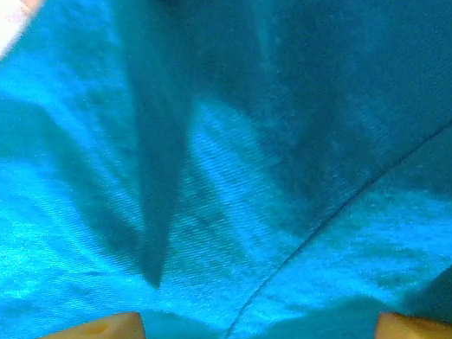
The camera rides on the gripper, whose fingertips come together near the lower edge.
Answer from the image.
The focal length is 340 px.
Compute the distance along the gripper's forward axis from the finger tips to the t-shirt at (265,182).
Around 0.009 metres
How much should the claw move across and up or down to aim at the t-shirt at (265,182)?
Right 0.000 metres, up 0.040 metres
